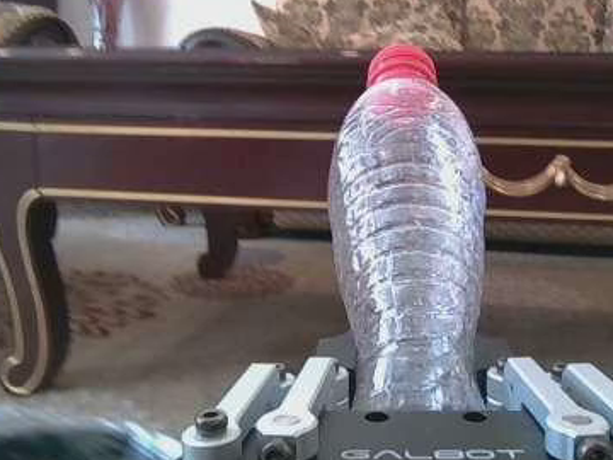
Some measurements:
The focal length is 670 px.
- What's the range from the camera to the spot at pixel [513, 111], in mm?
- roughly 794 millimetres
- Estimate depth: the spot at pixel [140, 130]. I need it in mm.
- roughly 930 millimetres
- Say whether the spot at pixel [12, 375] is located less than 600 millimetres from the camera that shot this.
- nope
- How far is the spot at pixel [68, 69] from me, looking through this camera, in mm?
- roughly 919 millimetres
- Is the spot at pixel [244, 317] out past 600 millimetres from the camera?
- yep
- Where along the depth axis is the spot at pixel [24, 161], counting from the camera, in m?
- roughly 0.991 metres
